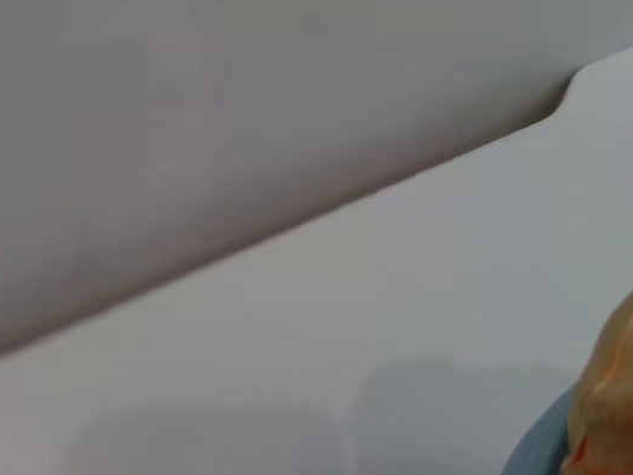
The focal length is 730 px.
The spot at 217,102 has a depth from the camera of 29.2 centimetres.
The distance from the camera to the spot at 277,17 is 27.6 centimetres.
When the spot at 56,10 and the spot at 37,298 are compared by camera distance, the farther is the spot at 37,298.
